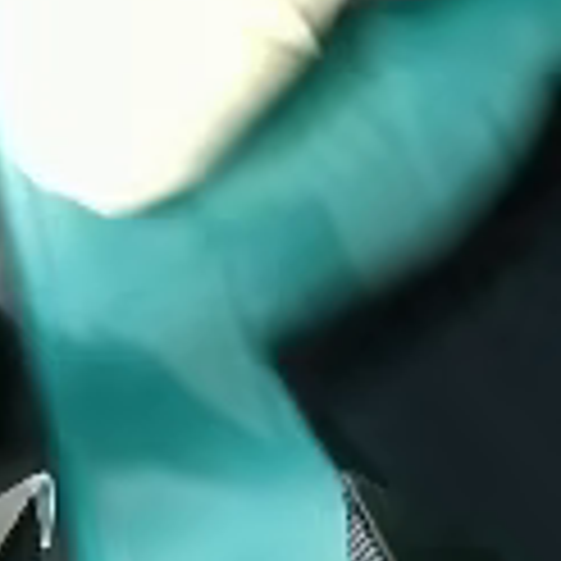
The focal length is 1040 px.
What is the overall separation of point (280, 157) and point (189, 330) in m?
0.08

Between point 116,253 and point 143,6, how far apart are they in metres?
0.11

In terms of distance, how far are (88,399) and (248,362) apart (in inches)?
3.47

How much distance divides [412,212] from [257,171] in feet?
0.25

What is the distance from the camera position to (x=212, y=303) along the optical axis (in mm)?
432

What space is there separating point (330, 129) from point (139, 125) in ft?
0.27

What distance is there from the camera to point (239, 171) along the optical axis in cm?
44.1

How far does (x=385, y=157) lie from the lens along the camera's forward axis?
1.319ft

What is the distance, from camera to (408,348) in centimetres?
37.6

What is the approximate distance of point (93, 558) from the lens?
0.43 meters

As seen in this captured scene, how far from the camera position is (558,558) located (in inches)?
12.92

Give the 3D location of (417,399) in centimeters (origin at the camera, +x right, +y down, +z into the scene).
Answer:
(4.7, 4.1, 36.9)

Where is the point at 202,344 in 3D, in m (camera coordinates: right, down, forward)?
(-0.032, 0.026, 0.429)

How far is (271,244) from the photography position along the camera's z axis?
422 millimetres

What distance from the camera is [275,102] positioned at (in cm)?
43.9

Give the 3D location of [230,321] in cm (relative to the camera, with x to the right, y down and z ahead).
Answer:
(-2.0, 1.7, 42.4)

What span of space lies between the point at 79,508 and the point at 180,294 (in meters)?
0.10

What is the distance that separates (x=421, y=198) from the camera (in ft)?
1.27
